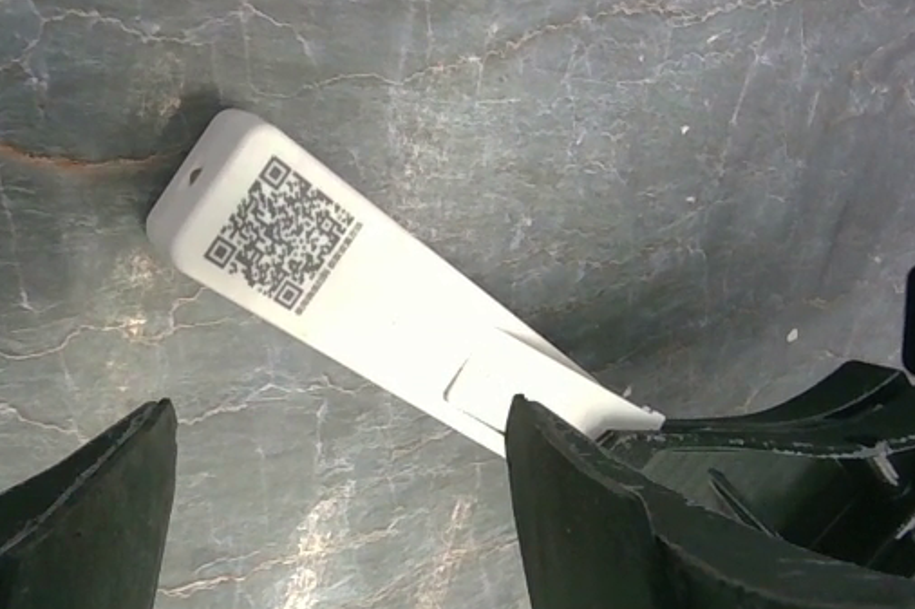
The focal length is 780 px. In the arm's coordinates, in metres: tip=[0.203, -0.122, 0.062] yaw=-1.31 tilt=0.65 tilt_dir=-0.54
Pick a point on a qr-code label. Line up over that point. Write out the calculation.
Qr-code label: pixel (290, 232)
Going straight down, the gripper lands at: (235, 311)
Error right in the image ≈ 0.005 m
Error up in the image ≈ 0.027 m
Image right, in the arm's axes = (cos(yaw), sin(yaw)) = (cos(-1.31), sin(-1.31)) = (0.258, -0.966)
Image up, in the arm's axes = (-sin(yaw), cos(yaw)) = (0.966, 0.258)
Move = error right · image right + error up · image up = 0.005 · (0.258, -0.966) + 0.027 · (0.966, 0.258) = (0.027, 0.002) m
Goal = tip + move = (0.203, -0.122) + (0.027, 0.002) = (0.230, -0.120) m
Distance to move = √(0.027² + 0.002²) = 0.027 m
Already lined up (within 0.02 m)? 0.027 ≥ 0.02, so no
